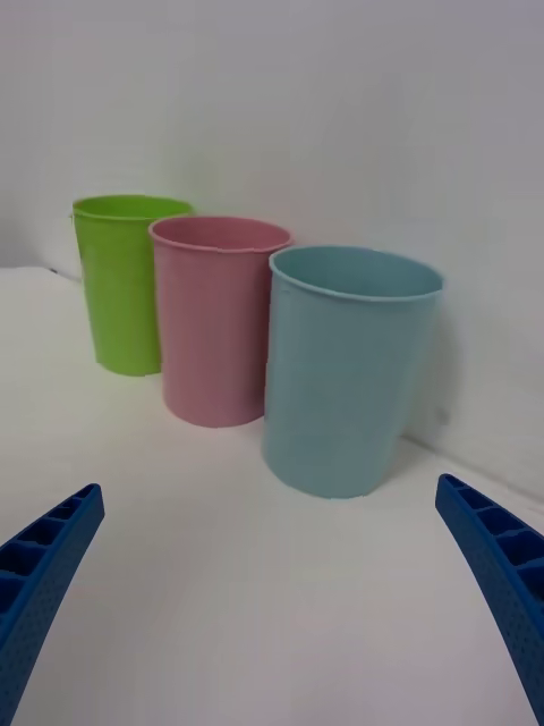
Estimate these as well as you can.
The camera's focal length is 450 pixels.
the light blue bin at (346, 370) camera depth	15 in.
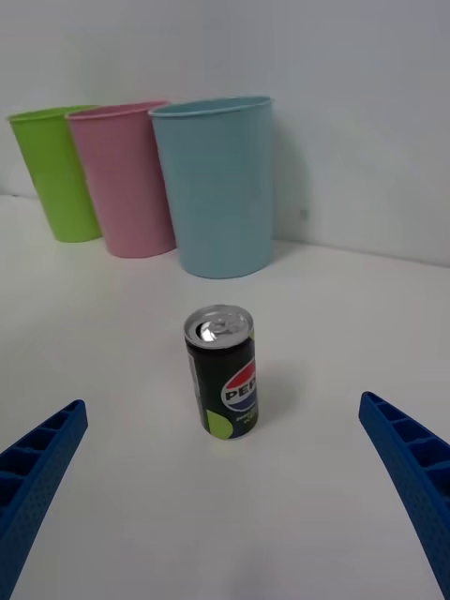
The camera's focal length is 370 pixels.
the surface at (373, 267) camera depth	21 in.
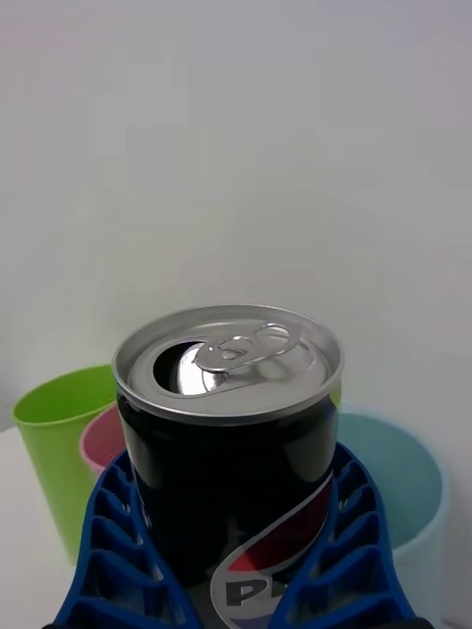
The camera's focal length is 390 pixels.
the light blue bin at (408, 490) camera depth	12 in.
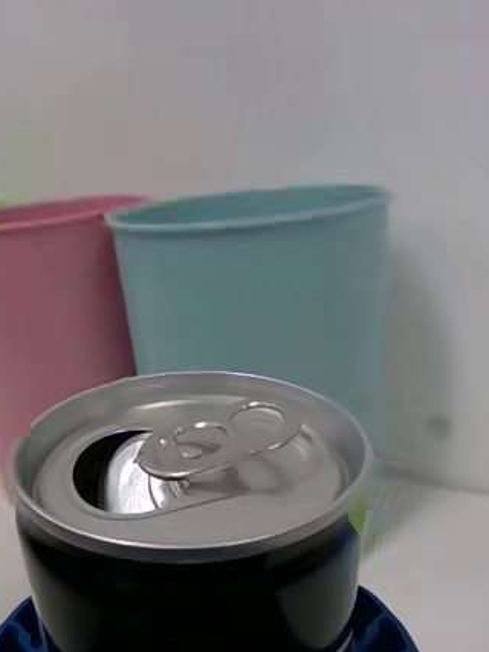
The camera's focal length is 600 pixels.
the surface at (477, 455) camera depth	17 in.
